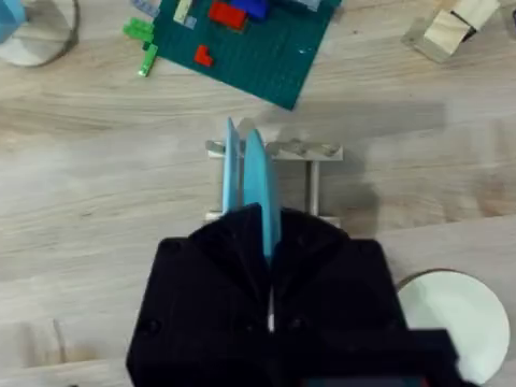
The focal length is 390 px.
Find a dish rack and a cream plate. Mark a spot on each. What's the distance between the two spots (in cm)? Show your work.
Dish rack: at (320, 153), depth ≈ 36.4 cm
Cream plate: at (460, 316), depth ≈ 36.8 cm
Difference across the image ≈ 20.1 cm
Depth difference = 36.8 − 36.4 = 0.4 cm
Total distance = √(difference across the image² + depth difference²) = √(20.1² + 0.4²) = 20.1 cm
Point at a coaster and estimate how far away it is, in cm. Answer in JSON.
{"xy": [43, 37], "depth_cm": 38.8}
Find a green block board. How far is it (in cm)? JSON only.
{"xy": [239, 43], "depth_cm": 38.1}
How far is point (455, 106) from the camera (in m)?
0.372
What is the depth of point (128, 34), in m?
0.386
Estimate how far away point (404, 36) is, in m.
0.375
